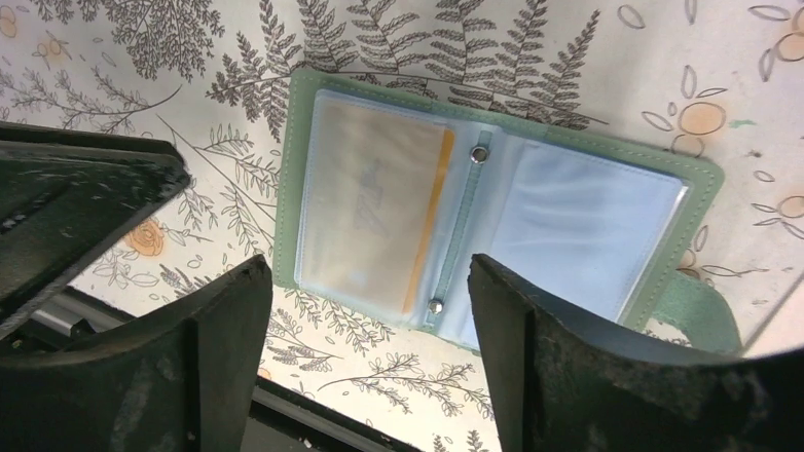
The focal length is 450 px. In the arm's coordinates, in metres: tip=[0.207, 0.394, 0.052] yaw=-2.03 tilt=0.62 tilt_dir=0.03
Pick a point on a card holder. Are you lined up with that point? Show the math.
Card holder: pixel (427, 182)
Where the gripper would land, going straight down: (403, 220)
Offset right in the picture ≈ 0.010 m
Offset up in the picture ≈ 0.018 m
Picture right, in the arm's axes = (cos(yaw), sin(yaw)) = (cos(-2.03), sin(-2.03)) = (-0.443, -0.896)
Picture up, in the arm's axes = (-sin(yaw), cos(yaw)) = (0.896, -0.443)
Move = offset right * picture right + offset up * picture up = 0.010 * (-0.443, -0.896) + 0.018 * (0.896, -0.443) = (0.012, -0.017) m
Goal = tip + move = (0.207, 0.394) + (0.012, -0.017) = (0.219, 0.377) m
Distance to move = sqrt(0.012^2 + (-0.017)^2) = 0.021 m
Lined up (within 0.02 m)? 0.021 >= 0.02, so no
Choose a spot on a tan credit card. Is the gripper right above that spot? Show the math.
Tan credit card: pixel (381, 151)
Where the gripper would land, going straight down: (403, 220)
Offset right in the picture ≈ -0.009 m
Offset up in the picture ≈ 0.030 m
Picture right, in the arm's axes = (cos(yaw), sin(yaw)) = (cos(-2.03), sin(-2.03)) = (-0.443, -0.896)
Picture up, in the arm's axes = (-sin(yaw), cos(yaw)) = (0.896, -0.443)
Move = offset right * picture right + offset up * picture up = -0.009 * (-0.443, -0.896) + 0.030 * (0.896, -0.443) = (0.031, -0.005) m
Goal = tip + move = (0.207, 0.394) + (0.031, -0.005) = (0.238, 0.389) m
Distance to move = sqrt(0.031^2 + (-0.005)^2) = 0.031 m
Lined up (within 0.02 m)? 0.031 >= 0.02, so no
